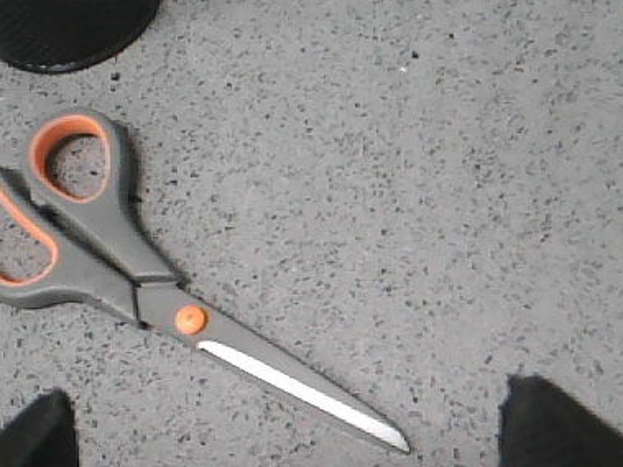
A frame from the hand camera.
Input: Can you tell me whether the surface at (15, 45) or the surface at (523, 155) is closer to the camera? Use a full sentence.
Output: Comparing the surface at (15, 45) and the surface at (523, 155), the smaller distance from the camera belongs to the surface at (523, 155).
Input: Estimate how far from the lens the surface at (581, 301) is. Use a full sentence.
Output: Seen from the camera, the surface at (581, 301) lies at a depth of 0.260 m.
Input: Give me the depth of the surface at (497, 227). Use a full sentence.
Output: From the viewpoint of this photo, the surface at (497, 227) is 0.278 m away.
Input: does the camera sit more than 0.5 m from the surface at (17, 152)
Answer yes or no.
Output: No.
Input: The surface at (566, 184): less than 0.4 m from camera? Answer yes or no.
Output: Yes.
